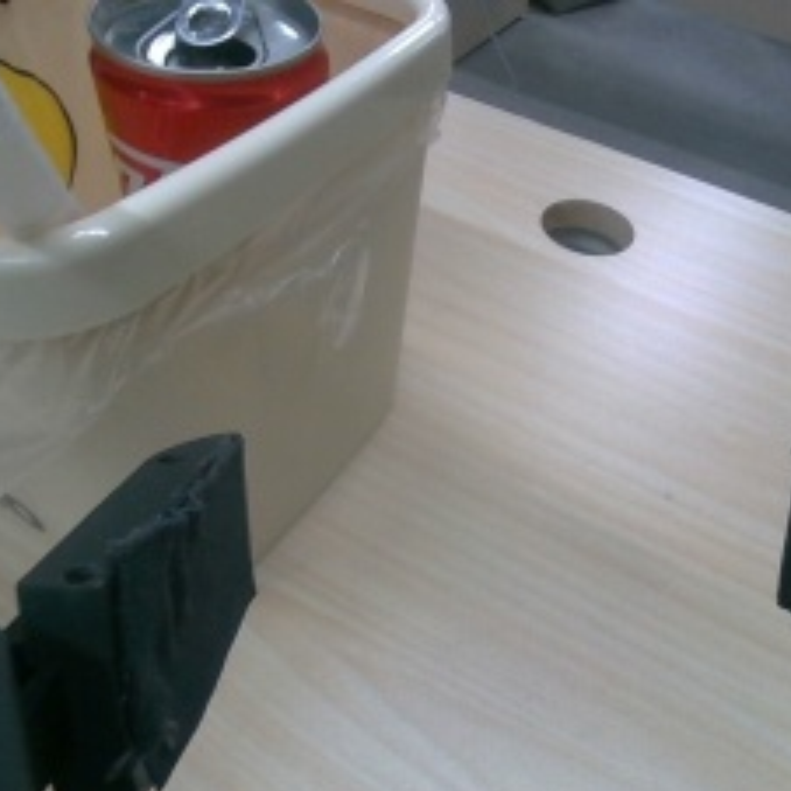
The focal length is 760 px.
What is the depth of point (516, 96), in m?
1.82
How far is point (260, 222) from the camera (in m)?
0.16
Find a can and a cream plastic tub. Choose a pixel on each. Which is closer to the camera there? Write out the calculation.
Can: at (187, 92), depth ≈ 16.7 cm
Cream plastic tub: at (274, 372), depth ≈ 20.0 cm
Comparison: 16.7 < 20.0
Answer: can
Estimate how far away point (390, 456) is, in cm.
29.3
